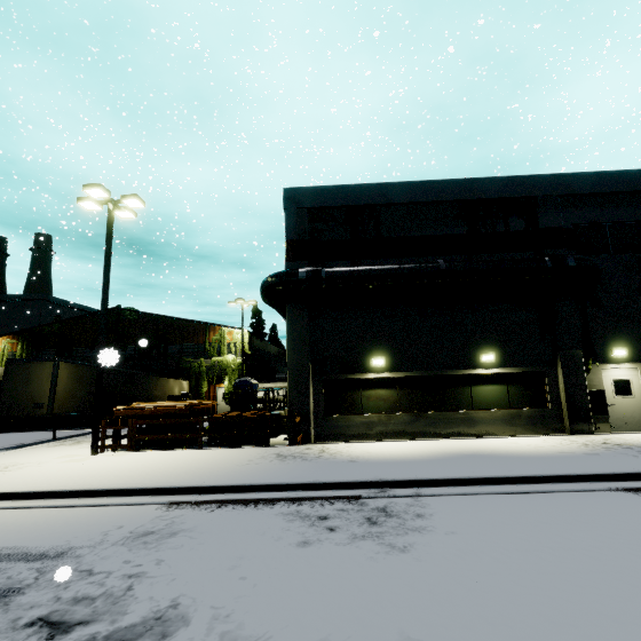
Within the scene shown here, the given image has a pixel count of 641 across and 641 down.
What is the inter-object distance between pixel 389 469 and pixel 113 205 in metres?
14.4

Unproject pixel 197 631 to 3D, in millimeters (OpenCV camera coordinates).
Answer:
(-1265, 3224, 3857)

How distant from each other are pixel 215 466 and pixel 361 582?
708 cm

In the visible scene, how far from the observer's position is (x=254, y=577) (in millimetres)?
4878

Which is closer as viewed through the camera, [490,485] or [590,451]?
[490,485]

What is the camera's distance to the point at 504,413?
47.1 ft

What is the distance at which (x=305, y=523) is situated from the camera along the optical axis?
666 centimetres

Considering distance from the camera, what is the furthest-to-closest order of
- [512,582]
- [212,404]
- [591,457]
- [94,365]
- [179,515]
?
[94,365]
[212,404]
[591,457]
[179,515]
[512,582]

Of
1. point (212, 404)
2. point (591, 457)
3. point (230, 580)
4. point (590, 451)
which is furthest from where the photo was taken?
point (212, 404)

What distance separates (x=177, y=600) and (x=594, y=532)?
614cm

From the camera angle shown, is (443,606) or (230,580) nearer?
(443,606)

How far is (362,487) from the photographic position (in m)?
8.32

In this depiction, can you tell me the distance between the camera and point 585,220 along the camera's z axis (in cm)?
1539

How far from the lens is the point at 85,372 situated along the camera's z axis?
20288 millimetres

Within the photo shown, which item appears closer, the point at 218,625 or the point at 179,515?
the point at 218,625

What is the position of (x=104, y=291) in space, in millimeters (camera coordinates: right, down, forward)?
(-8264, -1115, 14499)

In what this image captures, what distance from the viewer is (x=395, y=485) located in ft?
27.1

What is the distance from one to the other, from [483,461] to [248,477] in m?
6.16

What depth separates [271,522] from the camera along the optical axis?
22.3ft

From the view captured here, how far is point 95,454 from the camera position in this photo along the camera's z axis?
44.3ft

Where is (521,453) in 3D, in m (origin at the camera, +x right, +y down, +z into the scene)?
(5.86, 3.89, 10.39)

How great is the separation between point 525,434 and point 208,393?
26079 millimetres

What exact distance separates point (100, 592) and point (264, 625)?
237 centimetres
